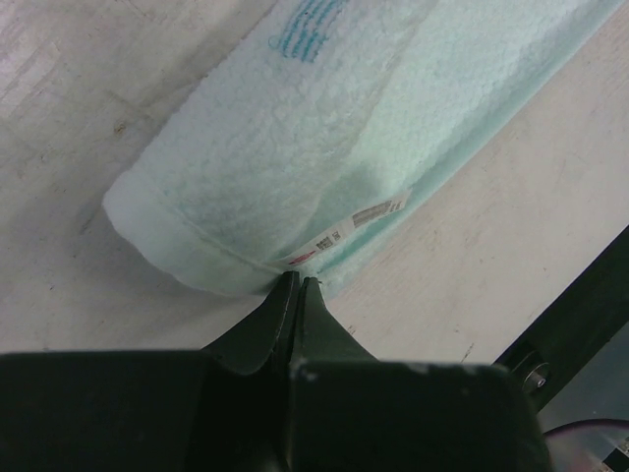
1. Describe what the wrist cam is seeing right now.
A pale blue-green folded cloth lies on a scuffed, light-coloured surface, with a small printed tag near its lower end. Dark gripper fingers come up from the bottom of the frame, with their tips at the cloth's edge. A dark strip with a round metal fastener and a thin cable are visible at the lower right.
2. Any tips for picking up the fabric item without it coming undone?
Pinch all the layers together, lift slowly.
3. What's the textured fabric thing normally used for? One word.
Drying
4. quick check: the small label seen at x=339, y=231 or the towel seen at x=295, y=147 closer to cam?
The towel
